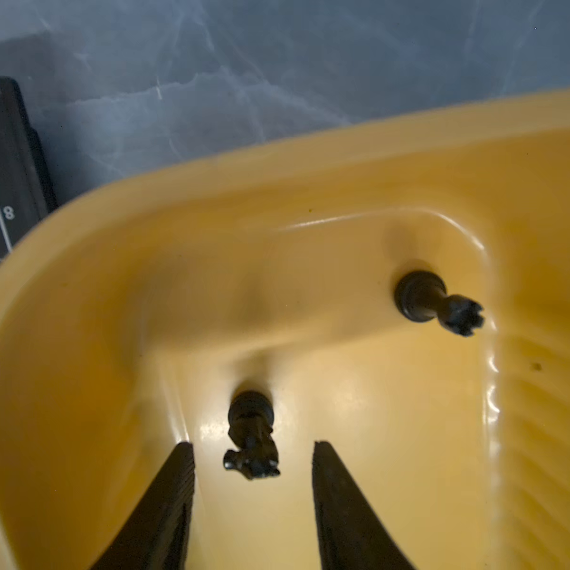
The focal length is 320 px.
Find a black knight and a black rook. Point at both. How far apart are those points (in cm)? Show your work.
Black knight: at (251, 440), depth: about 10.8 cm
Black rook: at (437, 303), depth: about 10.2 cm
Offset across the image: about 7.4 cm
Depth offset = 10.8 - 10.2 = 0.6 cm
Straight-line distance = sqrt(offset across the image^2 + depth offset^2) = sqrt(7.4^2 + 0.6^2) = 7.4 cm
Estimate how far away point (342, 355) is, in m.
0.12
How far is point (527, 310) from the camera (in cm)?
11.2
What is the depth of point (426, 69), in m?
0.11
